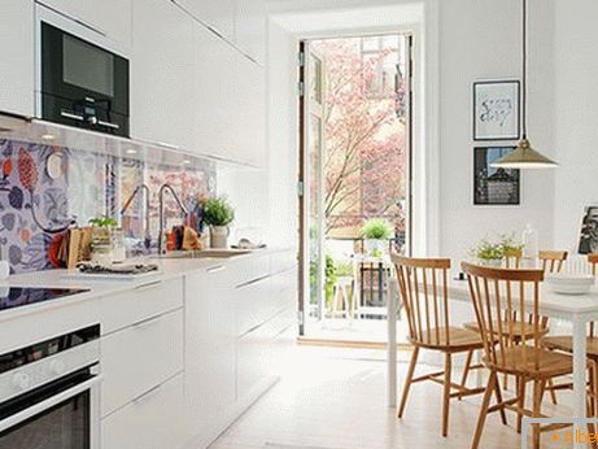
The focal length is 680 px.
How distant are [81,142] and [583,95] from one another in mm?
3237

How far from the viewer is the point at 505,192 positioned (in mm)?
4740

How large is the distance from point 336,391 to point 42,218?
209cm

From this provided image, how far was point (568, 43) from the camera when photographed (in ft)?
14.9

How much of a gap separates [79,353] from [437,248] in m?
3.23

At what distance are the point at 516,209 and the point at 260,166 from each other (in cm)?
185

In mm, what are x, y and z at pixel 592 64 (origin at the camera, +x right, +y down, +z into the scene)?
(1923, -1051, 4369)

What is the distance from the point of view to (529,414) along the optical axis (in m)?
3.06

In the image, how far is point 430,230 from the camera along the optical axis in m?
4.89

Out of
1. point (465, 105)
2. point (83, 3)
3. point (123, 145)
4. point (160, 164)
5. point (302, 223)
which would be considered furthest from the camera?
point (302, 223)

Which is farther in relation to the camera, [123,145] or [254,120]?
[254,120]

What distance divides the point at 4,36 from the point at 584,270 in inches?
141

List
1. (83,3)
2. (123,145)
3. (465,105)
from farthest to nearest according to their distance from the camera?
(465,105) > (123,145) > (83,3)

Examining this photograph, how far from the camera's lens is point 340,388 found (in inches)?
167

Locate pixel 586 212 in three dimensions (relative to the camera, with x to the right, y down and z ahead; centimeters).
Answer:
(190, -8, 439)

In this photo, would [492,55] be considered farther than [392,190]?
No

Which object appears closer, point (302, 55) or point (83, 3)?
point (83, 3)

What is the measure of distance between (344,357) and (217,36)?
2503mm

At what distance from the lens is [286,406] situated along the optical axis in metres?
3.86

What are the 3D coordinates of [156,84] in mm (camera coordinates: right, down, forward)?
(-668, -654, 3187)

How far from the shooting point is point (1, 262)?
262 cm

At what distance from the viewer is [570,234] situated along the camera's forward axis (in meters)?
4.56

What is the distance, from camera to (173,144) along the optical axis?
3.38 meters
